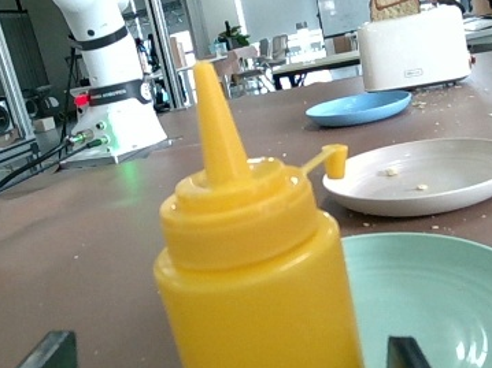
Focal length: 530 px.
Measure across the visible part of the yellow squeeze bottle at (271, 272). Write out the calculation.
Physical span ≈ 4.4 cm
Endpoints: (159, 286), (344, 264)
Apparent span = sqrt((344 - 159)^2 + (286 - 264)^2) = 186 px
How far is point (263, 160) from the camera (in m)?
0.13
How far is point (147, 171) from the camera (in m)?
0.92
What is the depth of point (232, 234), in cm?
11.4
